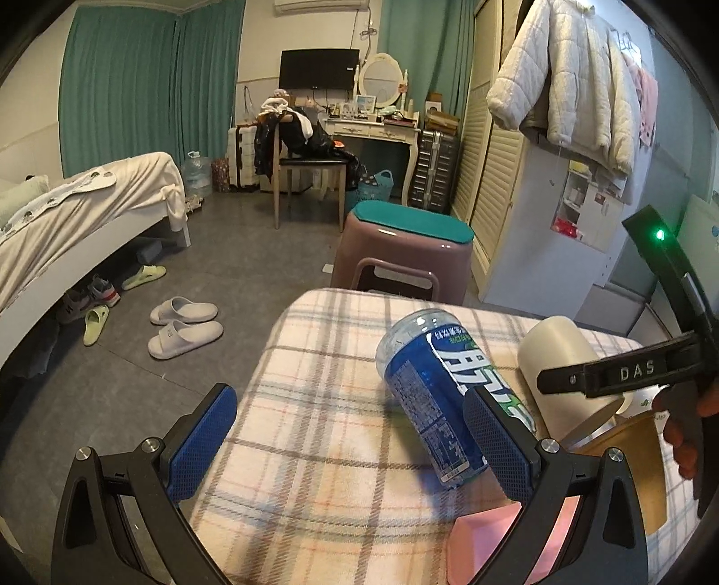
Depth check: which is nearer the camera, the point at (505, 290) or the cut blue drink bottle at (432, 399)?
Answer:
The cut blue drink bottle at (432, 399), I think.
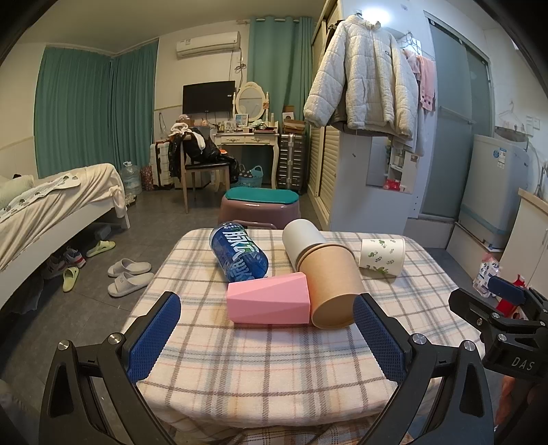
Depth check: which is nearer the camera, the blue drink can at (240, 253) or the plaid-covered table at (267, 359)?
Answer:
The plaid-covered table, I think.
